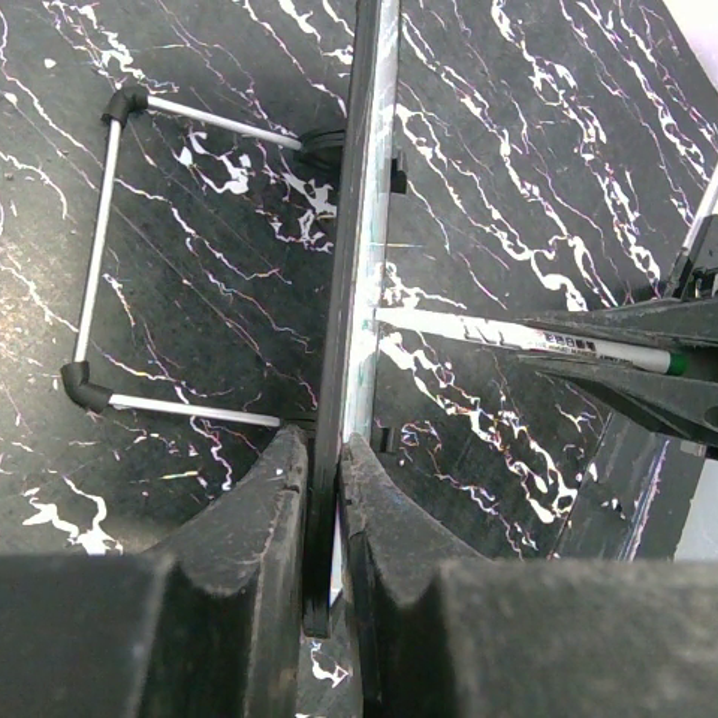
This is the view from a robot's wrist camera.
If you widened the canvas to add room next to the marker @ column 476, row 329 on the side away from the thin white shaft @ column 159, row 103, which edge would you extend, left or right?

Right

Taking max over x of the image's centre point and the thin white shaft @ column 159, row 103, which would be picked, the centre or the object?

The centre

